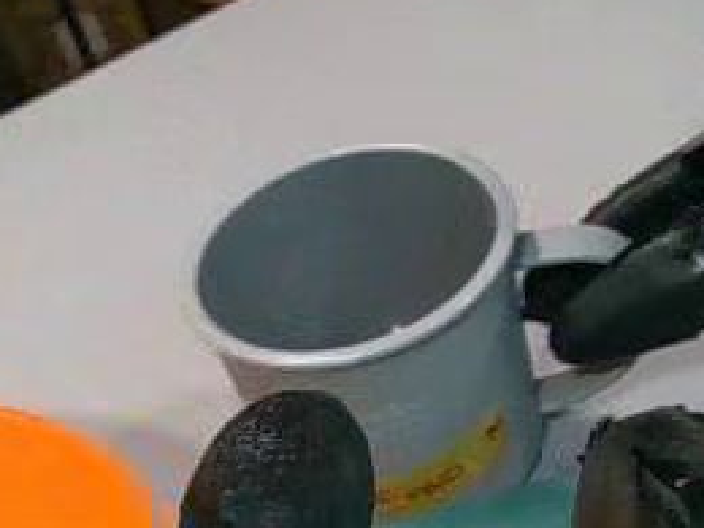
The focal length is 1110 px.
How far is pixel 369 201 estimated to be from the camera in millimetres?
277

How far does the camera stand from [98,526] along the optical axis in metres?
0.25

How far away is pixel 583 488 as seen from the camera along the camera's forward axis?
0.322ft

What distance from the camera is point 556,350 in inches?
10.07

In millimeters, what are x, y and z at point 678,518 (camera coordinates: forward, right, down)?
(75, 23, 18)

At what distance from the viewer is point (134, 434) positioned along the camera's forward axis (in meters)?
0.34

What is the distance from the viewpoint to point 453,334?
226 mm

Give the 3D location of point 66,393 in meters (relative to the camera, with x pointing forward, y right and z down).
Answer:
(0.370, -0.096, 0.044)

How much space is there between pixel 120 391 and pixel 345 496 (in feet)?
0.95

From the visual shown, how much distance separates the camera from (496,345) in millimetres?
240

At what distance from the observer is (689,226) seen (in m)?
0.24

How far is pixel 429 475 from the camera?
24.3 cm

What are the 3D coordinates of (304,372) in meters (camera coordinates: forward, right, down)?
(0.224, -0.010, 0.022)
